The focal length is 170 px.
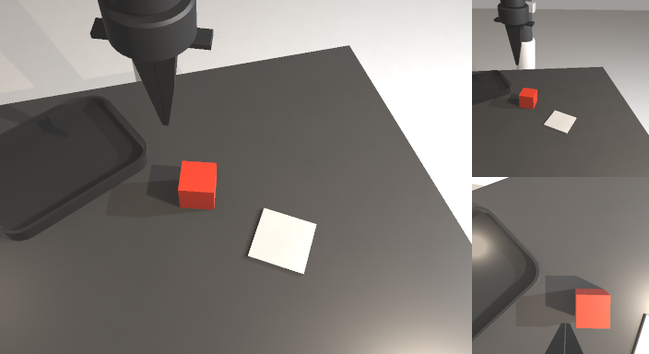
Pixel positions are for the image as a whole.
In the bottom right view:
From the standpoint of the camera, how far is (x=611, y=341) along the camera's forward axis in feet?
0.803

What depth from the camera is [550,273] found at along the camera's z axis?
0.245m

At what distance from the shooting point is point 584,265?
24.2cm

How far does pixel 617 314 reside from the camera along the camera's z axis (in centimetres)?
24.2

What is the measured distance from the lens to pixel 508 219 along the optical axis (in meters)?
0.245

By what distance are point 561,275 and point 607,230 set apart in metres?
0.092

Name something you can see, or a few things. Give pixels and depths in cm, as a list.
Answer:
- cube (592, 308): 20.3 cm

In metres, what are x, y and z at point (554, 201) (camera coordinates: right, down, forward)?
(-0.008, -0.092, 0.240)

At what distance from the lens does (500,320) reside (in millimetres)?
252

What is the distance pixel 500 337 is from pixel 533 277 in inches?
4.06

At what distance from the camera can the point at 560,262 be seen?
0.244 meters

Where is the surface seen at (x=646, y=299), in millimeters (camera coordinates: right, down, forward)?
(124, 49, 239)

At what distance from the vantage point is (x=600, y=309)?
0.203 metres

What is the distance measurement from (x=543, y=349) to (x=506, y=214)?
204mm

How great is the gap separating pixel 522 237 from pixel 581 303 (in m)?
0.126
